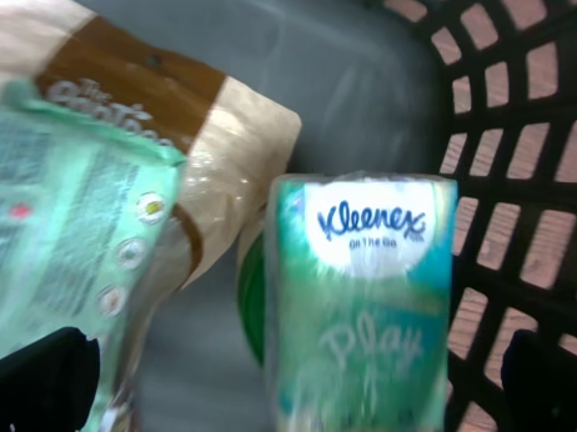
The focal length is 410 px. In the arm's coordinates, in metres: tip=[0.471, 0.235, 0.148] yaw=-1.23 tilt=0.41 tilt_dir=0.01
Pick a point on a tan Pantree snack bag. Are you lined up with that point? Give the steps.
Tan Pantree snack bag: at (33, 36)
Going straight down, the gripper lands at: (275, 332)
Offset right in the picture ≈ -0.098 m
Offset up in the picture ≈ 0.103 m
Picture right, in the arm's axes = (cos(yaw), sin(yaw)) = (cos(-1.23), sin(-1.23)) = (0.334, -0.942)
Picture up, in the arm's axes = (-sin(yaw), cos(yaw)) = (0.942, 0.334)
Move = offset right · picture right + offset up · picture up = -0.098 · (0.334, -0.942) + 0.103 · (0.942, 0.334) = (0.064, 0.127) m
New position = tip + move = (0.471, 0.235) + (0.064, 0.127) = (0.535, 0.362) m
Distance to move = √(0.064² + 0.127²) = 0.142 m
Lined up (within 0.02 m)? 0.142 ≥ 0.02, so no
